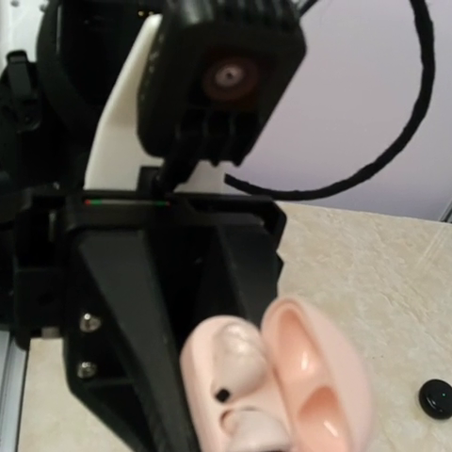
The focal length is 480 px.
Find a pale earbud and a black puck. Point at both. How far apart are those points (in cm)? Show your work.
Pale earbud: pixel (240, 350), depth ≈ 10.8 cm
Black puck: pixel (439, 400), depth ≈ 50.2 cm
Gap in the image plane ≈ 27.2 cm
Depth gap = 50.2 − 10.8 = 39.4 cm
Straight-line distance = √(gap in the image plane² + depth gap²) = √(27.2² + 39.4²) = 47.9 cm
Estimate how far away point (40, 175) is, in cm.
25.3
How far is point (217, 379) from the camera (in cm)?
10.8
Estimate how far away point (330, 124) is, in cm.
73.9
